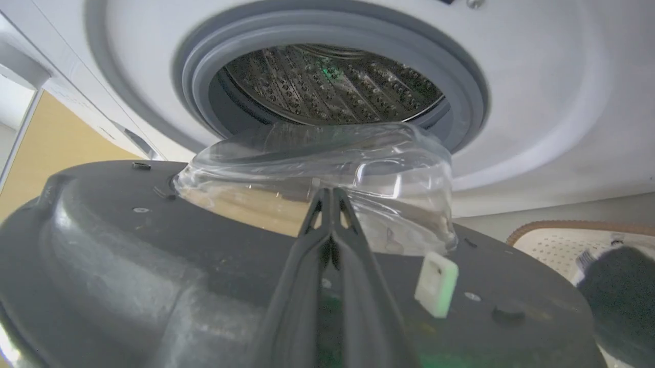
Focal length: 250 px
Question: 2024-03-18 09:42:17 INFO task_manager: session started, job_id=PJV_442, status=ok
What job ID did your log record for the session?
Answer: PJV_442

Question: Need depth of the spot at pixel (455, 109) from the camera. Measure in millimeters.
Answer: 235

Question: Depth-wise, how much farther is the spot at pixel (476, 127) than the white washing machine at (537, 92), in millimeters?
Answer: 59

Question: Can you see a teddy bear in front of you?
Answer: No, I can't see a teddy bear.

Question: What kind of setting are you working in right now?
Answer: I'm right in front of a front-loading washing machine with its door open.

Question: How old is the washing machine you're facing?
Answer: I can't tell its age from here.

